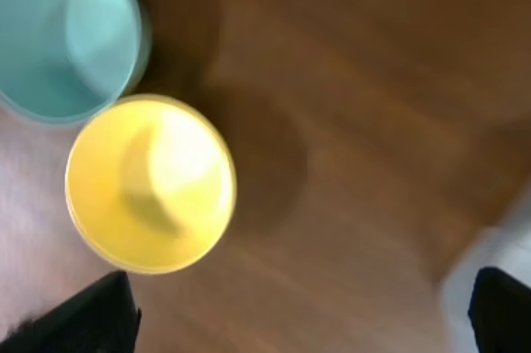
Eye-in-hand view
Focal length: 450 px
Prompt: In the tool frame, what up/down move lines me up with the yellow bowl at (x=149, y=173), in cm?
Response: 10.8 cm down.

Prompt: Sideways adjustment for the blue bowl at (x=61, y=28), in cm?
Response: 19.2 cm left.

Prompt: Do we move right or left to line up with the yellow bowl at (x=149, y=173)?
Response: Left.

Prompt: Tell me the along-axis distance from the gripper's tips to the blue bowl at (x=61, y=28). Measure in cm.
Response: 27.5 cm.

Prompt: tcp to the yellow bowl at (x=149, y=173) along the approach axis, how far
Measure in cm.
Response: 23.0 cm.

